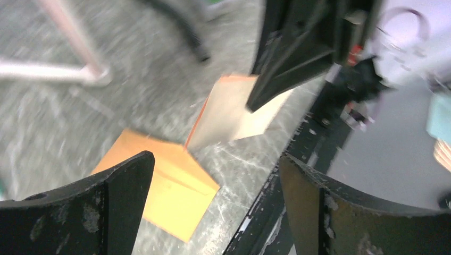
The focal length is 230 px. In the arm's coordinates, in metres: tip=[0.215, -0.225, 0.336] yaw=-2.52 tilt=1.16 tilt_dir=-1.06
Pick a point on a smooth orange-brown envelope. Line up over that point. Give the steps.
Smooth orange-brown envelope: pixel (183, 188)
Going straight down, the gripper lands at: (180, 177)
Offset right in the picture ≈ 0.007 m
Offset up in the picture ≈ -0.022 m
Picture right, in the arm's axes = (cos(yaw), sin(yaw)) = (cos(-2.52), sin(-2.52)) = (-0.813, -0.582)
Picture up, in the arm's axes = (-sin(yaw), cos(yaw)) = (0.582, -0.813)
Move = offset right × picture right + offset up × picture up = 0.007 × (-0.813, -0.582) + (-0.022) × (0.582, -0.813) = (-0.018, 0.014) m
Target = tip + move = (0.215, -0.225) + (-0.018, 0.014) = (0.197, -0.211) m
Length of the move = √((-0.018)² + 0.014²) = 0.023 m
Lined up before the move (within 0.02 m)? 0.023 ≥ 0.02, so no
